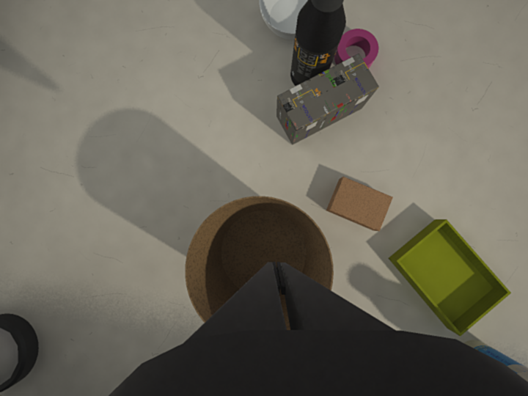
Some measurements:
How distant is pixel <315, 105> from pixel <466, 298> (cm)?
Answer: 30.1
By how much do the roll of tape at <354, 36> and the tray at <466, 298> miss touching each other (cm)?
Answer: 21.6
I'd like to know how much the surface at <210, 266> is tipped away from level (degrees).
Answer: 87
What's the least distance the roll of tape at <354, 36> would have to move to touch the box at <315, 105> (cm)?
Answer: 1.0
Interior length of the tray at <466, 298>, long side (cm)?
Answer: 10.4
